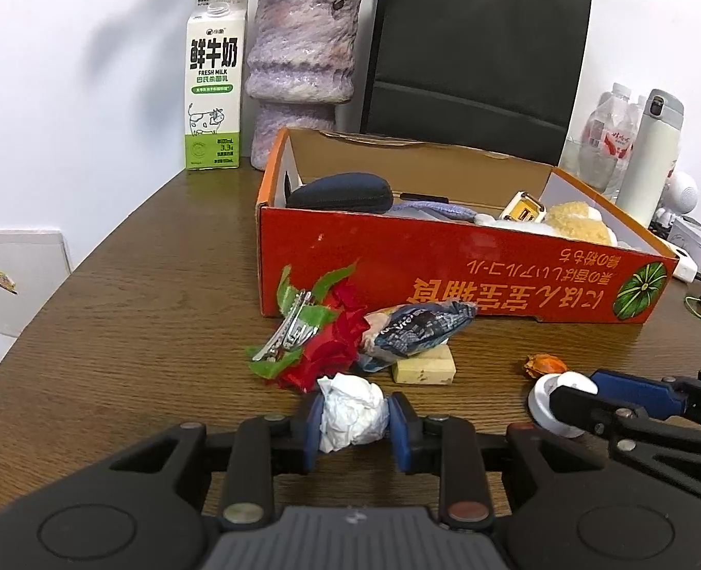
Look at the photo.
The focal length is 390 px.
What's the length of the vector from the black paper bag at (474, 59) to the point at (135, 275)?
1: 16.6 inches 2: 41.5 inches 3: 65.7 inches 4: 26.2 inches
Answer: 1
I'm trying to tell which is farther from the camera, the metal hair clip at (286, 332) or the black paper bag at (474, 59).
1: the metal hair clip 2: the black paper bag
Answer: 2
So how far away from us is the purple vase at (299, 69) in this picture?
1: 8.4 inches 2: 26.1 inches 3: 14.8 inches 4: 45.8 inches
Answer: 3
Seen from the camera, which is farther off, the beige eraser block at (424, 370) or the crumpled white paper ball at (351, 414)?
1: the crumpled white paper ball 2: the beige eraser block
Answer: 2
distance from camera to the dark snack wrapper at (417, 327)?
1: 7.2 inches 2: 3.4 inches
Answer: 1
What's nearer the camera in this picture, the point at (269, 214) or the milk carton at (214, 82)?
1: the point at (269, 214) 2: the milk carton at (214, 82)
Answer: 1
